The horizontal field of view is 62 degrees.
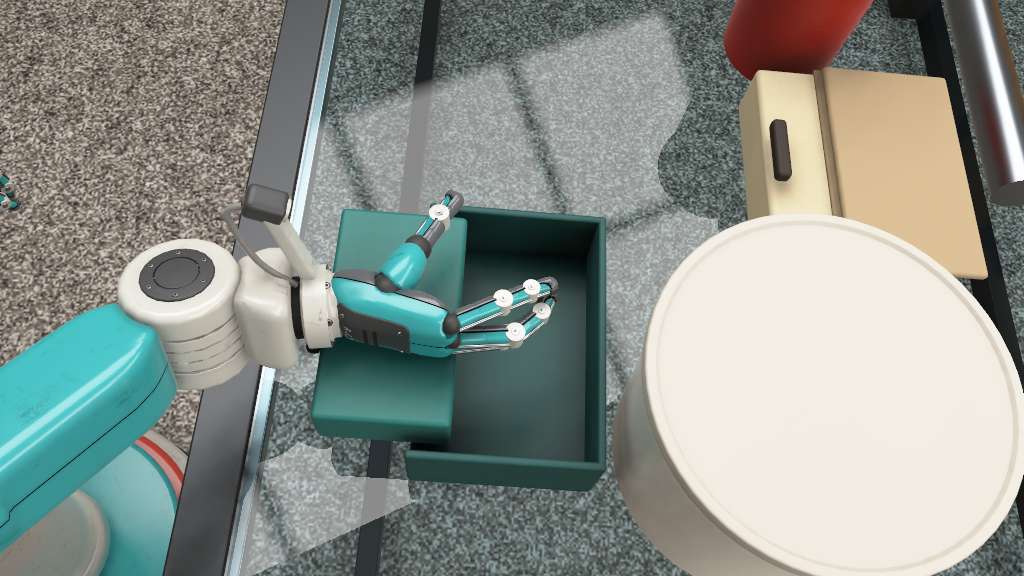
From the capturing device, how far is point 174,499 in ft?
3.768

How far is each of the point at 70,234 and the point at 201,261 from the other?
1.233m

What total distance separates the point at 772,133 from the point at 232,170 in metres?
1.224

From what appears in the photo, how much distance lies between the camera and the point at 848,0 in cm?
56.5

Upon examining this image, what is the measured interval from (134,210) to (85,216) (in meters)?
0.083

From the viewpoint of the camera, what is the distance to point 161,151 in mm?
1573

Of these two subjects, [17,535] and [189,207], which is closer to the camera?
[17,535]

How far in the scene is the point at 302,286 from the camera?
1.404 ft

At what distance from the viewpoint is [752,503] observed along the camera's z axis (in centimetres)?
37.5

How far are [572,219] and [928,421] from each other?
229 mm

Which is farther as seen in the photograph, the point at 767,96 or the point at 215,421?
the point at 767,96

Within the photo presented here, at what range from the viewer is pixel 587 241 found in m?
0.549

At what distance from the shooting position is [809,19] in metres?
0.583

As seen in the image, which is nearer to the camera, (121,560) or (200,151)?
(121,560)

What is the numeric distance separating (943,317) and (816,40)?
0.260m

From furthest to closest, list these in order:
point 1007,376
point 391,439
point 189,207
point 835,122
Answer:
point 189,207 > point 835,122 > point 391,439 > point 1007,376

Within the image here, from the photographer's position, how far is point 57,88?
1614mm

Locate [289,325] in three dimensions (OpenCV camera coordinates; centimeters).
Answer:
(-11.1, 1.9, 42.3)

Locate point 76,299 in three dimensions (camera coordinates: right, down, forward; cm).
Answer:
(-73.6, 1.9, 143.5)

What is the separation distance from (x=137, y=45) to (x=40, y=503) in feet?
4.970

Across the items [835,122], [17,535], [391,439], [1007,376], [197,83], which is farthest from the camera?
[197,83]

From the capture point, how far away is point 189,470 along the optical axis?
527 millimetres

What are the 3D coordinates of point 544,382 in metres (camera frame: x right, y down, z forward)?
(0.020, 0.059, 0.532)
